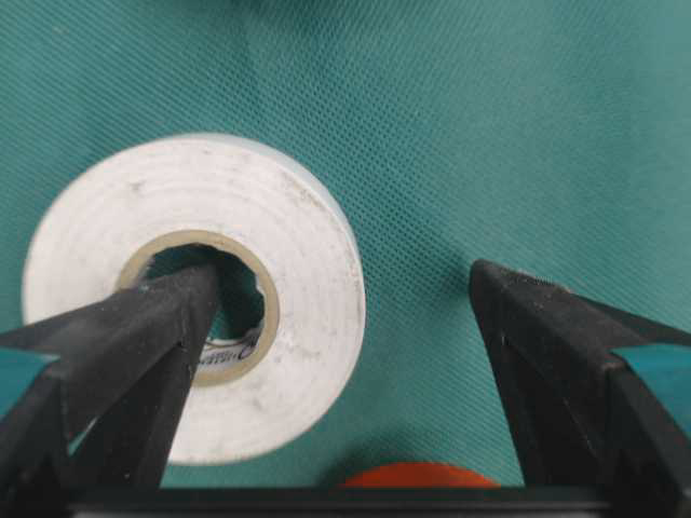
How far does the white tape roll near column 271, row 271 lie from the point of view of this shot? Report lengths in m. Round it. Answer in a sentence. It's 0.15 m away.
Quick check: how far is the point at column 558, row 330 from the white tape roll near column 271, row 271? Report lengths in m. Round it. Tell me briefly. roughly 0.07 m
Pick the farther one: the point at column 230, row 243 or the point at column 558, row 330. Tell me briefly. Farther: the point at column 230, row 243
